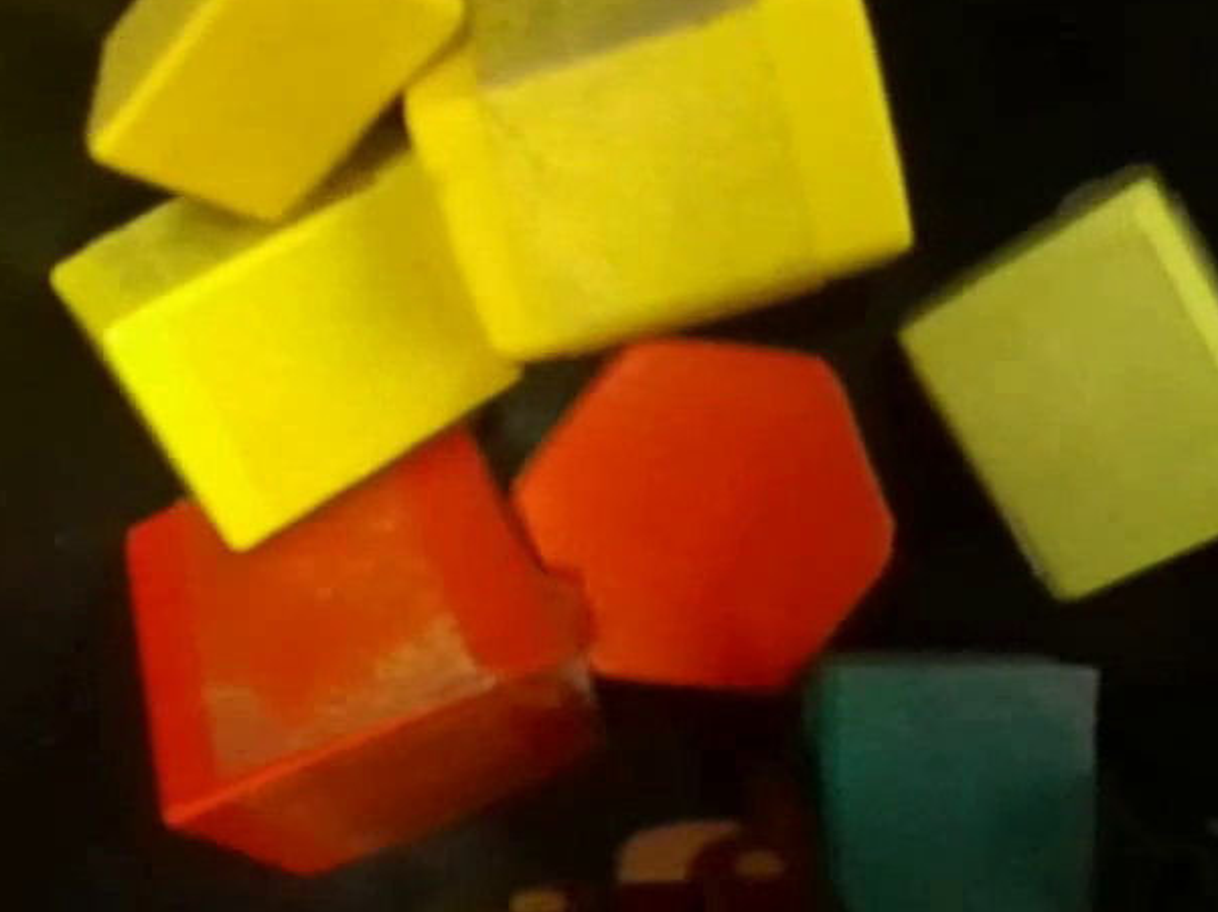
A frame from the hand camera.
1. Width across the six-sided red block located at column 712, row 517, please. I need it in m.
0.03 m.
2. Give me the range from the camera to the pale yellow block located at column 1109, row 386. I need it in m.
0.14 m.
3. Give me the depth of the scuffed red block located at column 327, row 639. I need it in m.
0.14 m.
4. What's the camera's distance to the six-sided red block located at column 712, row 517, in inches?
5 in.
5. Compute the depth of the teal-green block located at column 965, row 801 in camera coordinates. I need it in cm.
14 cm.
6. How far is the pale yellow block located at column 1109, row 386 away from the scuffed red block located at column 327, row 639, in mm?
78 mm.
